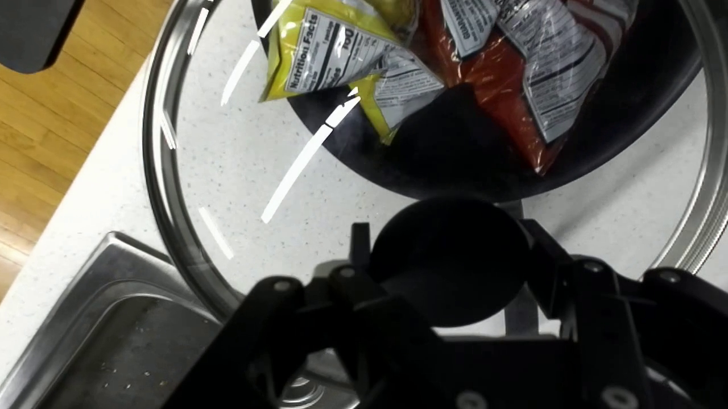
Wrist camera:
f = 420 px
Looking at the pan @ (449, 141) and point (421, 304), what sits nearer the lens is point (421, 304).
The distance between the lens and the yellow bag @ (323, 51) is 8.8 inches.
The z-distance from the camera to point (338, 33) is 8.5 inches.
Comparing point (391, 32) with point (554, 184), the nearer to the camera is point (391, 32).
From where the picture was taken, point (109, 378) is about 24.5 inches away.
